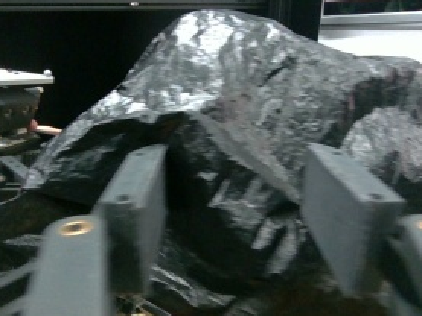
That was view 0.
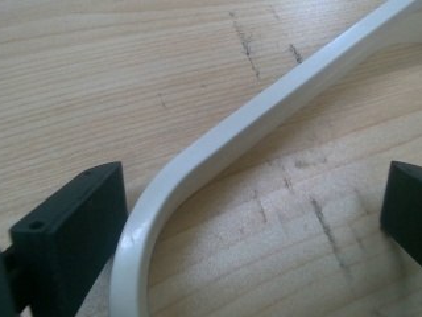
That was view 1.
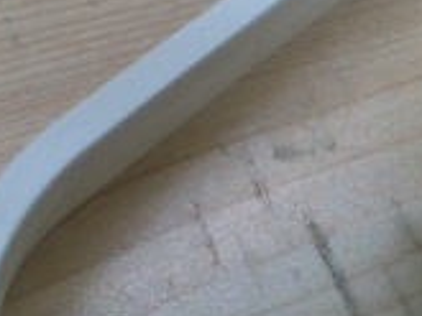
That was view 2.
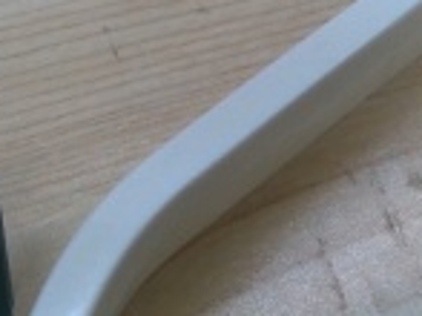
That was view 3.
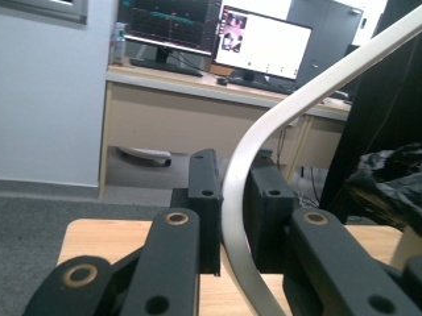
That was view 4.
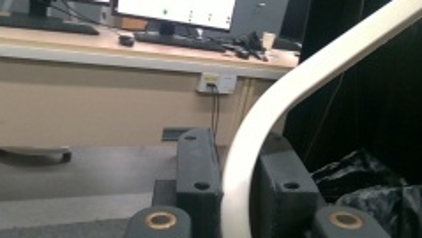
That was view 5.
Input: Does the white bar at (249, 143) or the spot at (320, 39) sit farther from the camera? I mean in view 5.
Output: The spot at (320, 39)
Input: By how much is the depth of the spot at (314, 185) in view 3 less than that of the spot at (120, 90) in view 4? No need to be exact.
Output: 4 feet
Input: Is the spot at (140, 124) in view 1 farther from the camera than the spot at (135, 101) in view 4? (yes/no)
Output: No
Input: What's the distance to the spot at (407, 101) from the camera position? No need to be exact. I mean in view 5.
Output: About 5 feet
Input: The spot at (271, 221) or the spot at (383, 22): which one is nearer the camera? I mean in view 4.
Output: The spot at (271, 221)
